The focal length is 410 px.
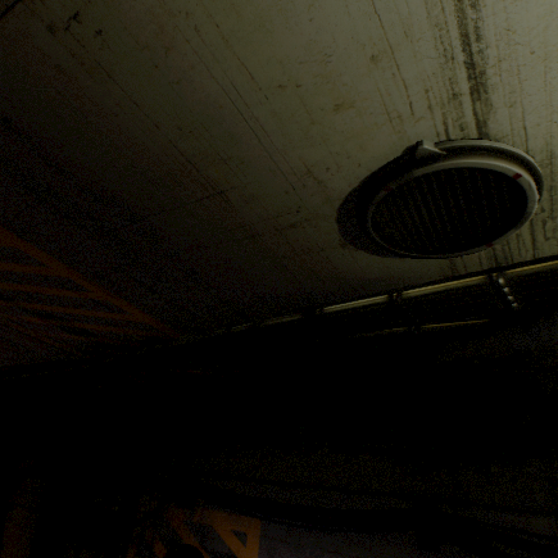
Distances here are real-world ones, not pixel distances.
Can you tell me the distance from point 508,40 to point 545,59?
0.17 m

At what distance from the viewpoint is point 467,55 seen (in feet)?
5.05

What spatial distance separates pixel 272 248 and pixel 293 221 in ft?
1.06

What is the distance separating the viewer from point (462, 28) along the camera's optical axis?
1457 millimetres

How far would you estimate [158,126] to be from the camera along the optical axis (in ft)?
6.14

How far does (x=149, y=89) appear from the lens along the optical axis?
5.57ft

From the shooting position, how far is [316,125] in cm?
183

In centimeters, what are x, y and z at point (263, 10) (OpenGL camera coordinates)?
(-6, 94, -141)

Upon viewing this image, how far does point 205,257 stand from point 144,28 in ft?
5.21

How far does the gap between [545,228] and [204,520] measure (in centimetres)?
510

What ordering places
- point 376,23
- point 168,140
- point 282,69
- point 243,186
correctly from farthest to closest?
point 243,186 → point 168,140 → point 282,69 → point 376,23

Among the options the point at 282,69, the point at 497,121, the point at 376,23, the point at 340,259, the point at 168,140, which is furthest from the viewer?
the point at 340,259

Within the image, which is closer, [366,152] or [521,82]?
[521,82]

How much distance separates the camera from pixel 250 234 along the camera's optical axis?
258 cm

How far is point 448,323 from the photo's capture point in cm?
336

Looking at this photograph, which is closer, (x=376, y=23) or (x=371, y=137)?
(x=376, y=23)

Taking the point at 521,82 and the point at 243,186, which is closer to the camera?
the point at 521,82

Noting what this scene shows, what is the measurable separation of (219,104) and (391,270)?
1.61 m

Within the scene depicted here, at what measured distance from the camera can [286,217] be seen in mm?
2408

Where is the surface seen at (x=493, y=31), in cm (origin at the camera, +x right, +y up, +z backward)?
(71, 84, -146)

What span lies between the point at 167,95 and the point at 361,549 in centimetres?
467

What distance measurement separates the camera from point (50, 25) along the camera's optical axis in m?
1.47

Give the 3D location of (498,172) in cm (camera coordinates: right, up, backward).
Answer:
(93, 47, -190)
